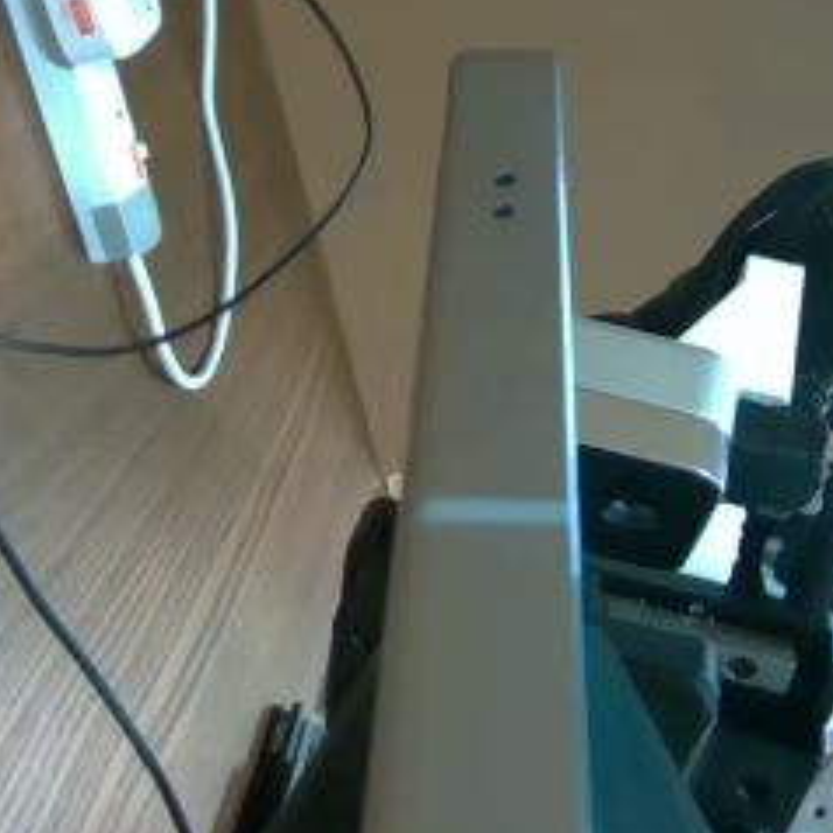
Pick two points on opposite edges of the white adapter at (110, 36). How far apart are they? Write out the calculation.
Real size ≈ 6.6 cm
Endpoints: (25, 63), (159, 21)
Size in the image = √((159 - 25)² + (63 - 21)²) = 140 px
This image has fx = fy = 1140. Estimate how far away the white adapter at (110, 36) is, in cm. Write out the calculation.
Distance from the camera = focal length · real size / size in the image = 1140 · 6.6 / 140 = 53.7 cm
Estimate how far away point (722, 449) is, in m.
0.175
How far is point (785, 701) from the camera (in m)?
0.231
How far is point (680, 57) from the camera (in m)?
0.931
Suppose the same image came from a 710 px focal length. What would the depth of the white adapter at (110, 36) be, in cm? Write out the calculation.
Distance from the camera = focal length · real size / size in the image = 710 · 6.6 / 140 = 33.5 cm
